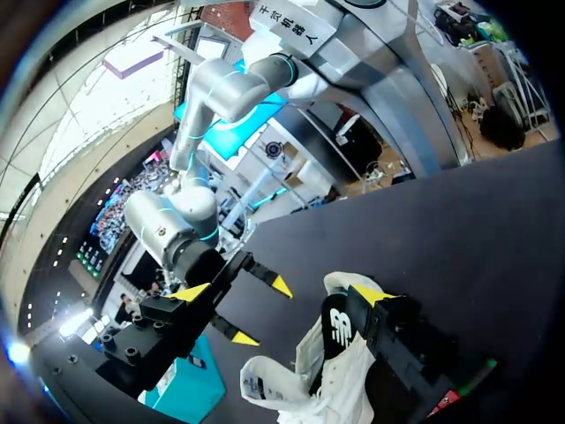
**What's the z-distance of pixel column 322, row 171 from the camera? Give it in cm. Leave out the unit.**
207.6

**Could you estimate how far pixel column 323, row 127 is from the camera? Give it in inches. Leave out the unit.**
67.1

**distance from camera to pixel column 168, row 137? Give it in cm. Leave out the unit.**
514.3

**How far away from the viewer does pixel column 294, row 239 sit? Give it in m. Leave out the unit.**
0.631

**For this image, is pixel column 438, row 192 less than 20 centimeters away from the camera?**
Nope.

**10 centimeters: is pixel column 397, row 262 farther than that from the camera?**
Yep.

